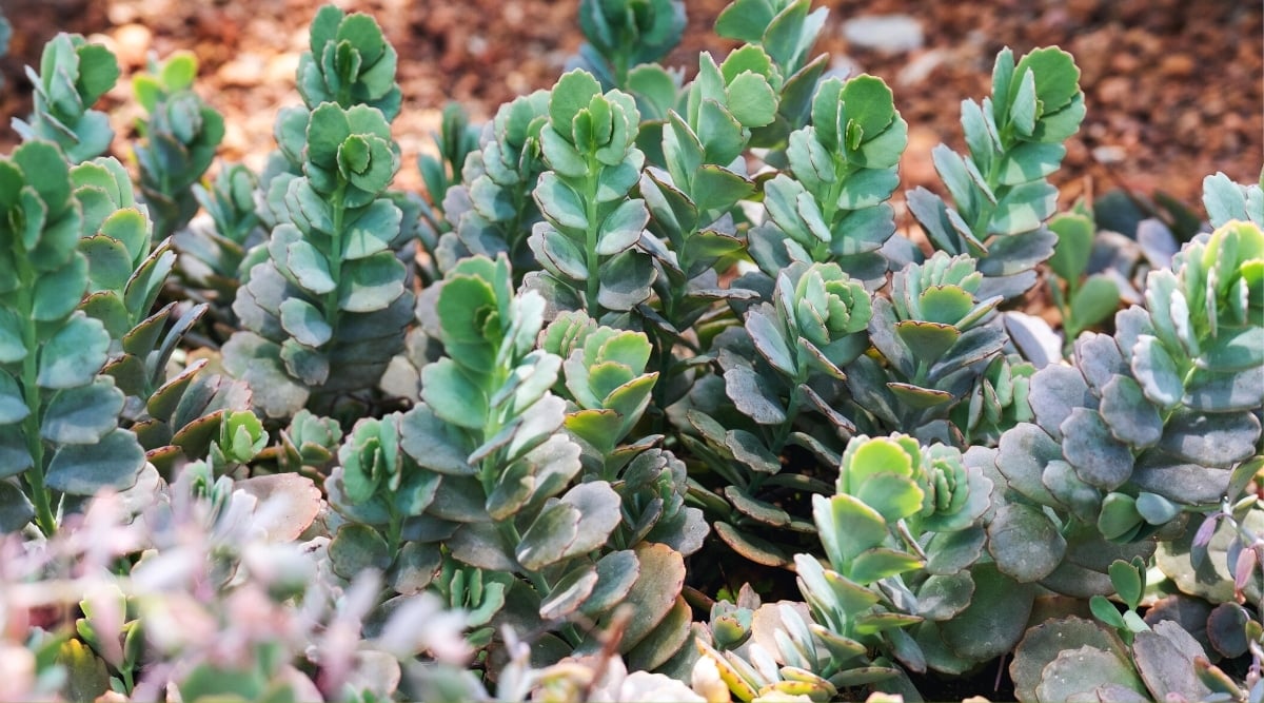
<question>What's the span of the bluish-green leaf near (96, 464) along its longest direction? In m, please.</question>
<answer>0.04</answer>
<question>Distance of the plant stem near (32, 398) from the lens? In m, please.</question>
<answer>0.73</answer>
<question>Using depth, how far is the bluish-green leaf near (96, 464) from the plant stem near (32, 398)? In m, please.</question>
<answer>0.04</answer>
